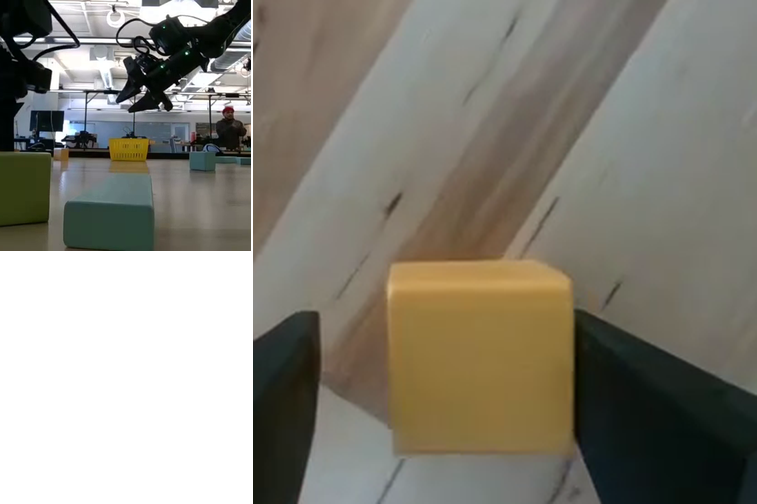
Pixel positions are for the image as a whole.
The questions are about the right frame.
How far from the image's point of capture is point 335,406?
0.410ft

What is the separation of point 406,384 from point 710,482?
0.158 ft

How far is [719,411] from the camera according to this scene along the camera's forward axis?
0.243 feet

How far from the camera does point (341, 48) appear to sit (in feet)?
0.390

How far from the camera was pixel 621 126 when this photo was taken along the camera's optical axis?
0.129m

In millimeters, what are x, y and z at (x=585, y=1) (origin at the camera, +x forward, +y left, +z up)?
(126, -16, 52)

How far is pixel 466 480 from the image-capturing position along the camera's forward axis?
130 millimetres

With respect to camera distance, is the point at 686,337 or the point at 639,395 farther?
the point at 686,337

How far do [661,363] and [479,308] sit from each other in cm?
2.9

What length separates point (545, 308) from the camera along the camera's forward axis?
0.330 ft

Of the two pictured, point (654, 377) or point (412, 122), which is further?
point (412, 122)

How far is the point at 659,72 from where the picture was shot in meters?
0.129

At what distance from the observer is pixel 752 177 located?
133 millimetres

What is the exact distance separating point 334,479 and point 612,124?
3.82 inches

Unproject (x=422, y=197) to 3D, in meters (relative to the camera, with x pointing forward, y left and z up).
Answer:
(0.124, 0.018, 0.012)

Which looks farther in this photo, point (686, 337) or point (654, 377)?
point (686, 337)

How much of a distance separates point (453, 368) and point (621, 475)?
0.030 m
